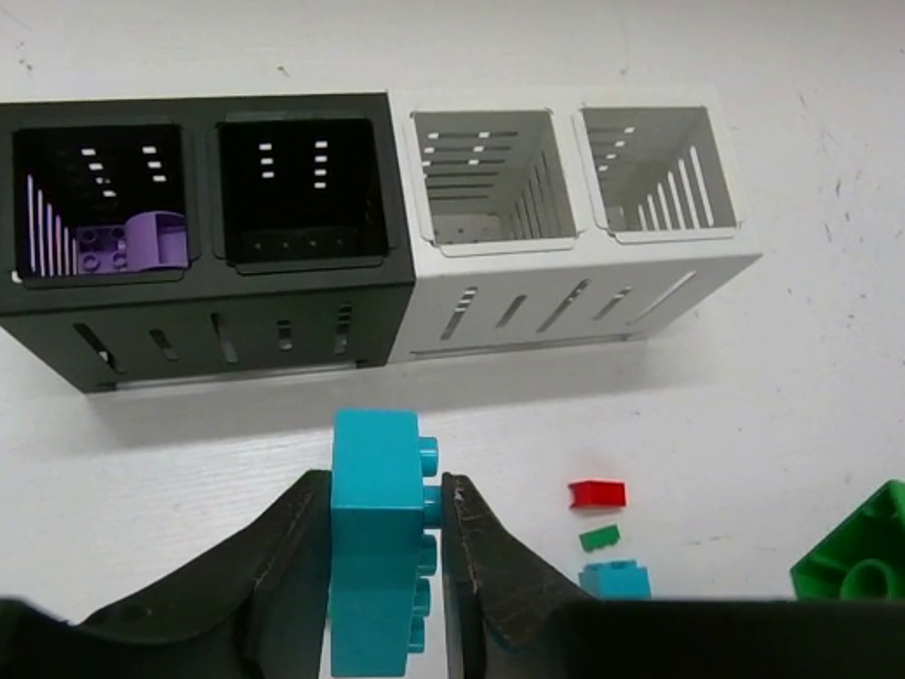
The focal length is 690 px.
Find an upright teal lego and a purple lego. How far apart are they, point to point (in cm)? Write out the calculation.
Upright teal lego: at (378, 570), depth ≈ 14.8 cm
Purple lego: at (138, 244), depth ≈ 35.5 cm
Difference in the image plane ≈ 18.2 cm
Depth difference = 35.5 - 14.8 = 20.7 cm
Total distance = √(difference in the image plane² + depth difference²) = √(18.2² + 20.7²) = 27.6 cm
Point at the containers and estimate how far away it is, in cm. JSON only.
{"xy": [199, 312], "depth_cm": 32.0}
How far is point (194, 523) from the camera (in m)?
0.409
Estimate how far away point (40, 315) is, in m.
0.298
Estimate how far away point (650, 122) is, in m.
0.381
